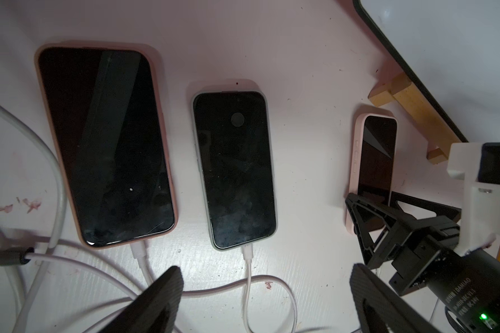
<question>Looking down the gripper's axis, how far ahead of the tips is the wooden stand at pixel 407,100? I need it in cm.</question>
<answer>approximately 15.4 centimetres</answer>
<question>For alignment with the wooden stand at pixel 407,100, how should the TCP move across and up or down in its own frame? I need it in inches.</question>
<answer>right 6.1 inches, then up 2.2 inches</answer>
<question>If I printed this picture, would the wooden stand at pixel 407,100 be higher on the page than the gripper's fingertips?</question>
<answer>yes</answer>
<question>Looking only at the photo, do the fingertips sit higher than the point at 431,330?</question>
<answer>yes</answer>
